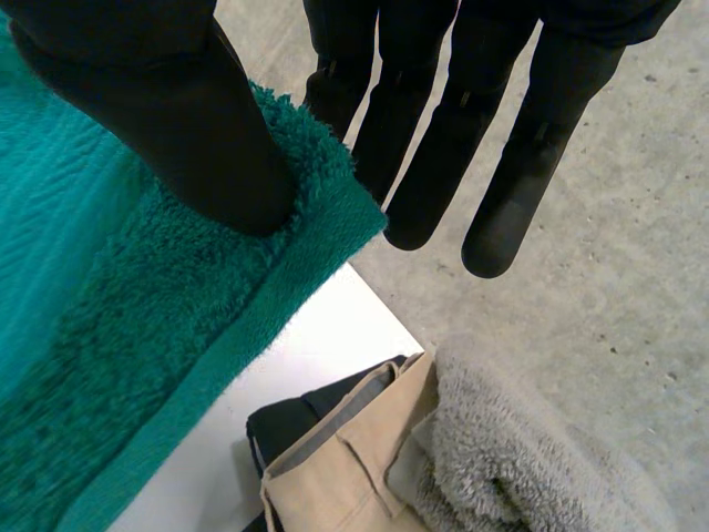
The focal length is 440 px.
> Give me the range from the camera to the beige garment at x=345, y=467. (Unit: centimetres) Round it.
23 cm
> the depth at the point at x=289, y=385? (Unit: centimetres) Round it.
41 cm
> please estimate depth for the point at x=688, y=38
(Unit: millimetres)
458 mm
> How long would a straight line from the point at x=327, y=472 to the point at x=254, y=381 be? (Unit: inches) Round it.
7 in
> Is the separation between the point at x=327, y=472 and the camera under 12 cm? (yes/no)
No
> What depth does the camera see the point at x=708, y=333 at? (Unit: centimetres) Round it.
51 cm
